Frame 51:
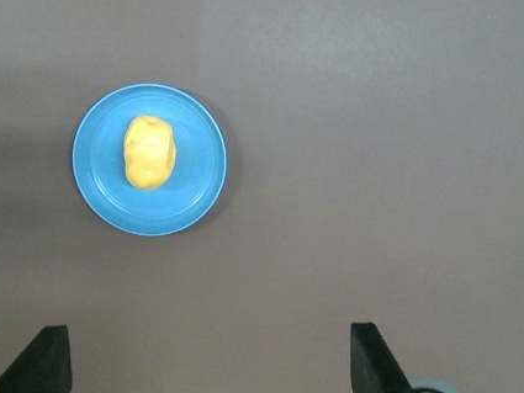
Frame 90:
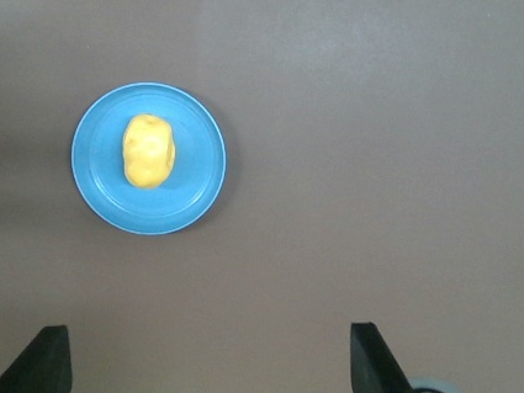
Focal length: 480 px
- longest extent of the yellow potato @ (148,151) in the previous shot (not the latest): 91mm.
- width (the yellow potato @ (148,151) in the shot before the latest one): 63mm.
